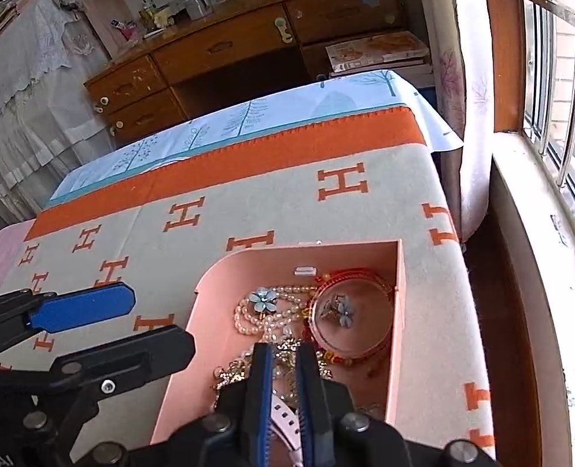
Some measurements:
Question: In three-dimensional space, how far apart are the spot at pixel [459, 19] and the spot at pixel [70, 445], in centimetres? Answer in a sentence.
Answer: The spot at pixel [70, 445] lies at a distance from the spot at pixel [459, 19] of about 69.1 cm.

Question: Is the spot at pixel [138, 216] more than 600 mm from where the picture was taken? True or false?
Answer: False

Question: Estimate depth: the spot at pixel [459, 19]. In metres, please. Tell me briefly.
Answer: The spot at pixel [459, 19] sits 0.476 m from the camera.

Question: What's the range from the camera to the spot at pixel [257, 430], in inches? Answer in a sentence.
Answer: The camera sees the spot at pixel [257, 430] at a depth of 2.9 in.

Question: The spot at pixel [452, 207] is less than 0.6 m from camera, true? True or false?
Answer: False

